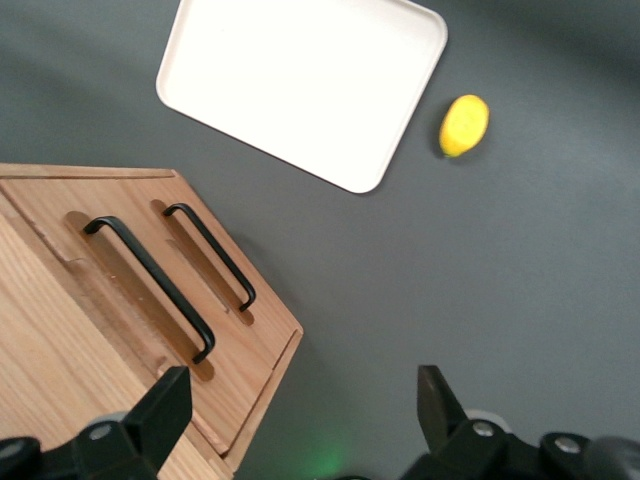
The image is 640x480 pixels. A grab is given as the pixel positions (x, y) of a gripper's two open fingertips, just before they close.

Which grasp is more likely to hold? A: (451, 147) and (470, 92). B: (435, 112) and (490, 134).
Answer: B

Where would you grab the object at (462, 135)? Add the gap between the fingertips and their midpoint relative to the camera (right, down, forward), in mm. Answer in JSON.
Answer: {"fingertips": [[436, 117], [484, 139]], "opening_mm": 74, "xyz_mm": [192, -159, 543]}

